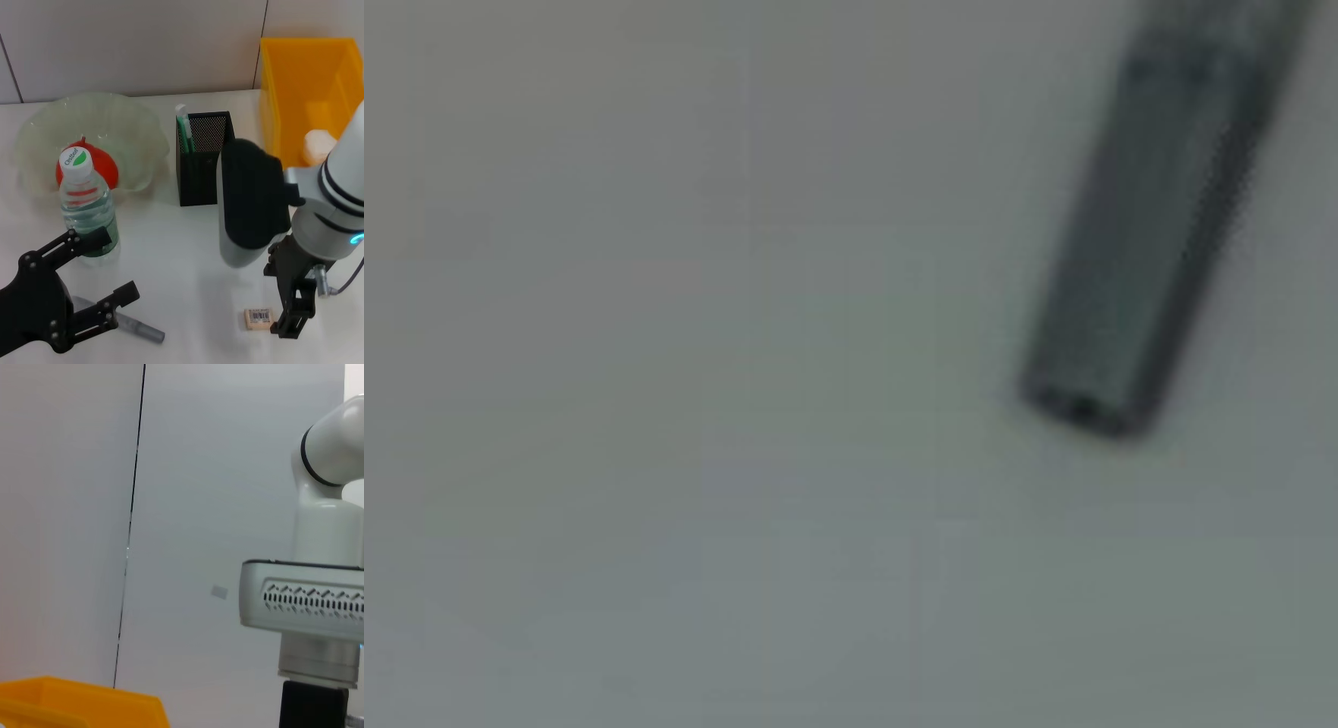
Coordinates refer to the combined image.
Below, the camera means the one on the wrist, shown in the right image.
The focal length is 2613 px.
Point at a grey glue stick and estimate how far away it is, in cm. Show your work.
Location: (1205, 92)
Opposite edges: (1129, 26), (1288, 84)
Size in the image = sqrt((1288 - 1129)^2 + (84 - 26)^2) = 169 px
True size: about 1.5 cm
Distance = focal length * true size / size in the image = 2613 * 1.5 / 169 = 23.2 cm
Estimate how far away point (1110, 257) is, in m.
0.23
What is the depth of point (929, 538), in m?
0.23
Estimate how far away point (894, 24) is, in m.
0.24
